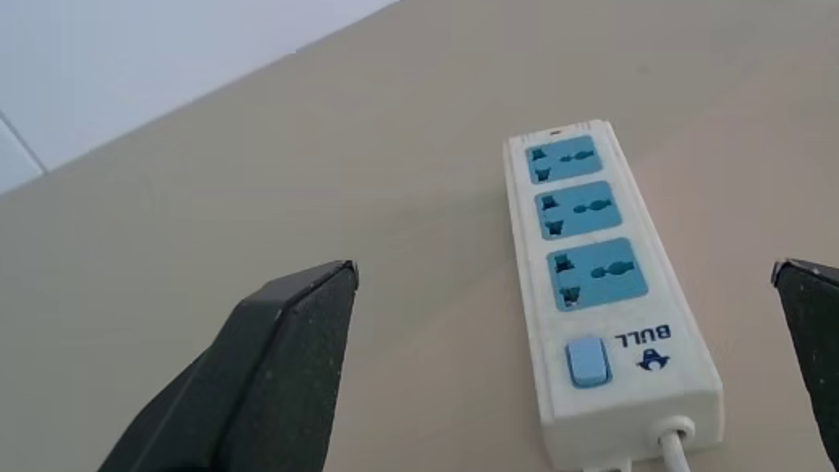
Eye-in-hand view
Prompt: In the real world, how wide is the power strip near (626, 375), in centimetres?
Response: 5.3 cm

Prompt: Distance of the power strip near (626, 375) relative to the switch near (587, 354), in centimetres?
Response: 1.4 cm

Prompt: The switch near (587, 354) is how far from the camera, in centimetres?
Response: 19.9 cm

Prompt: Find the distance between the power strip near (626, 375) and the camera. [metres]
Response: 0.193 m

